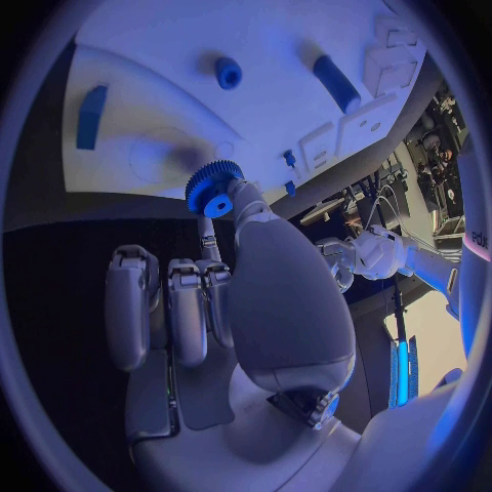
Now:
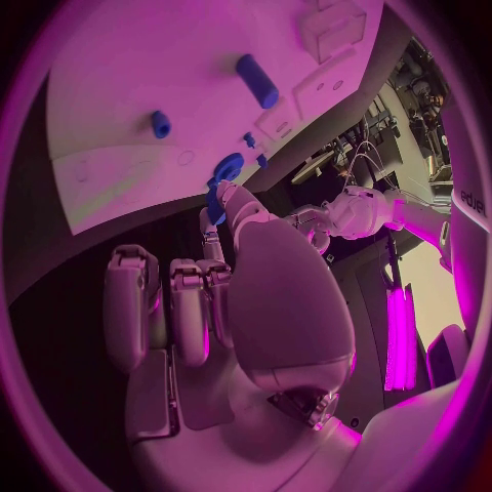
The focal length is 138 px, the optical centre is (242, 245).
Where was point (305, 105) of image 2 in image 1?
[346, 139]
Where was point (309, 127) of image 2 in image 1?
[338, 165]
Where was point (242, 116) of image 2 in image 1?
[293, 126]
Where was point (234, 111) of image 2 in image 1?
[290, 116]
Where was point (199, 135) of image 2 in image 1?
[250, 126]
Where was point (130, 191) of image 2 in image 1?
[150, 162]
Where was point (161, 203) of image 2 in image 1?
[179, 198]
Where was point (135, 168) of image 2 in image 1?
[166, 132]
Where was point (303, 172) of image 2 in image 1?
[312, 215]
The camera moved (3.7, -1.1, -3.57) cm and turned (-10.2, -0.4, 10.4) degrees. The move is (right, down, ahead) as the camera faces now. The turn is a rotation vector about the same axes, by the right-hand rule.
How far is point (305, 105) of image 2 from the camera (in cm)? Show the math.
Same point in image 1: (346, 139)
Lens distortion: too large to triangulate
Depth by eye ≈ 16.8 cm
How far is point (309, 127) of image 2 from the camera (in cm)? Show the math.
Same point in image 1: (338, 165)
Lens distortion: too large to triangulate
Depth by eye ≈ 26.9 cm
